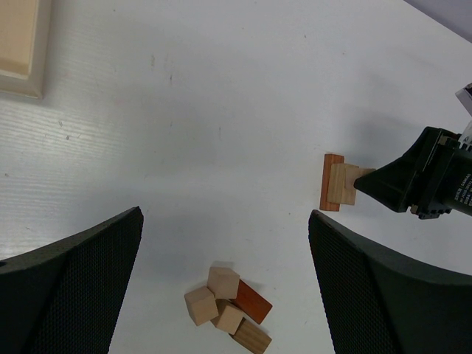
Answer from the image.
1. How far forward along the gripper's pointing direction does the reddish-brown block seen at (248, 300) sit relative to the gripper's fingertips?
38 millimeters ahead.
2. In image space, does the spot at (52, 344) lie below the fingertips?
Yes.
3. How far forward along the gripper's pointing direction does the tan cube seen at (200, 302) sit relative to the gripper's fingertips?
23 millimeters ahead.
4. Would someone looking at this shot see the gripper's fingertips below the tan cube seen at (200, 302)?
No.
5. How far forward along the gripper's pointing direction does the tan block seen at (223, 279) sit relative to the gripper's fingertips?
49 millimeters ahead.
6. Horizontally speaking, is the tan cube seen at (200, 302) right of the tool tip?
no
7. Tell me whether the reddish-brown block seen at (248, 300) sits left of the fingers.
no
